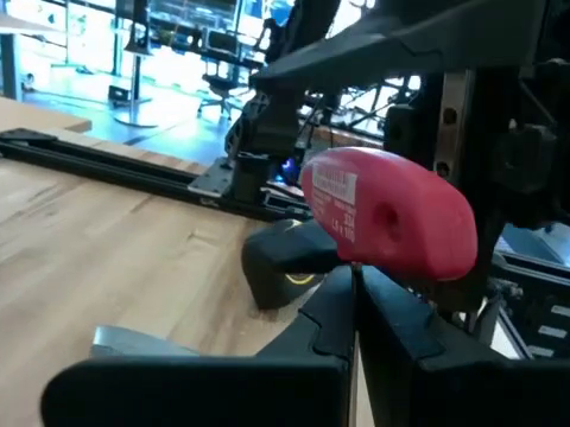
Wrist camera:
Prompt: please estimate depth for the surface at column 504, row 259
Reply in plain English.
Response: Relative to the camera, the surface at column 504, row 259 sits at a depth of 59.9 cm.

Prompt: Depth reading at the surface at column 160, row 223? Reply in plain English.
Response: From the look of it, the surface at column 160, row 223 is 51.6 cm from the camera.

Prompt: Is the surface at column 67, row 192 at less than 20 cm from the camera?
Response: no

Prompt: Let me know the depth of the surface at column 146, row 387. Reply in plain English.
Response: From the viewpoint of this photo, the surface at column 146, row 387 is 3.6 cm away.

